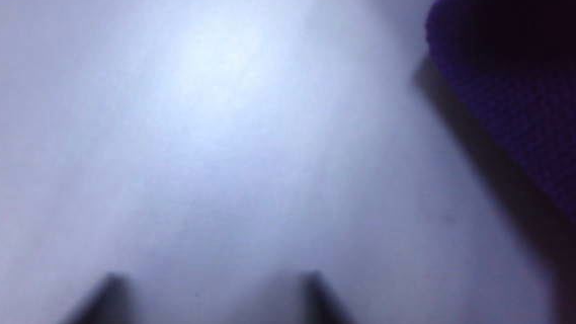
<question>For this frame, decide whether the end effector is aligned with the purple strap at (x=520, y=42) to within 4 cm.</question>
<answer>no</answer>
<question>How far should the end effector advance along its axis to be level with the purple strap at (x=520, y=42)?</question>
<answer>2.5 cm</answer>
